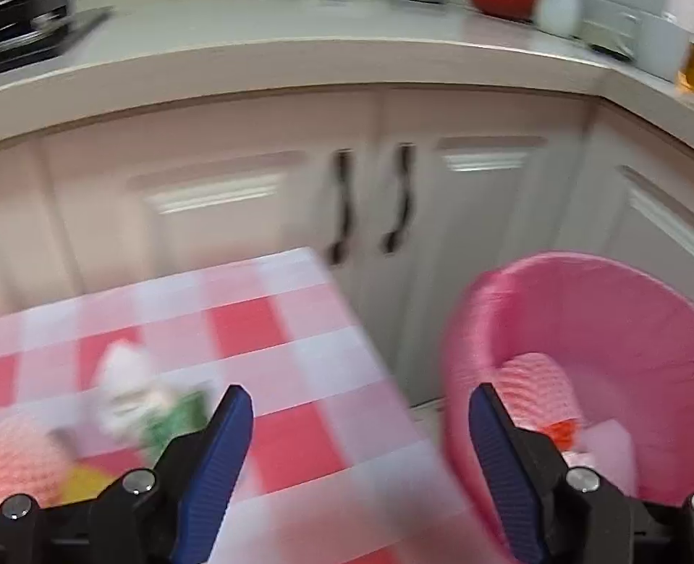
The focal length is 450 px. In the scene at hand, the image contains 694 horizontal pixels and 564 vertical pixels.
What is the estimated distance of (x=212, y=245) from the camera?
400 mm

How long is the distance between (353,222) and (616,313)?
0.27 m

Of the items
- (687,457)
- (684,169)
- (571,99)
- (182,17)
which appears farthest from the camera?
(571,99)

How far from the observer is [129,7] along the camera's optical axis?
61.5 centimetres

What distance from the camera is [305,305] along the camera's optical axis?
1.201 feet

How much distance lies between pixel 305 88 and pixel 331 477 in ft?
0.94

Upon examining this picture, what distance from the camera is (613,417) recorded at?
36.1 cm

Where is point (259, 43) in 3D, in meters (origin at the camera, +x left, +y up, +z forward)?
(0.062, 0.164, 0.274)

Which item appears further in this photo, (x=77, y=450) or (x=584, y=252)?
(x=584, y=252)

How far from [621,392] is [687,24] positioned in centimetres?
56.0

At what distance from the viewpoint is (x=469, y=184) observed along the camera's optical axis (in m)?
0.48

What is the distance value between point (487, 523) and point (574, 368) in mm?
216

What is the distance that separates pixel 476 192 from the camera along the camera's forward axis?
0.49m

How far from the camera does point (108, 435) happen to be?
10.04 inches

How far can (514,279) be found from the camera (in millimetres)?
306

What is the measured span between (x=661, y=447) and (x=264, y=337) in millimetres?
362

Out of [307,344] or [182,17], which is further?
[182,17]

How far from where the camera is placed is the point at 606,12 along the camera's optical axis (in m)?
0.58

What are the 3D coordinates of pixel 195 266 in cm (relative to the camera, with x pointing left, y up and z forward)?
(14.4, 1.4, 40.5)

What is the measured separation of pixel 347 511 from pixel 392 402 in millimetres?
86

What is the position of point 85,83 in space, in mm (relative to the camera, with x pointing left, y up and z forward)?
(176, 132, 240)

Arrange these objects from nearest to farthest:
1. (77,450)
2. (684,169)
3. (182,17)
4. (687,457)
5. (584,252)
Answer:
(77,450)
(687,457)
(684,169)
(182,17)
(584,252)

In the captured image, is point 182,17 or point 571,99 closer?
point 182,17
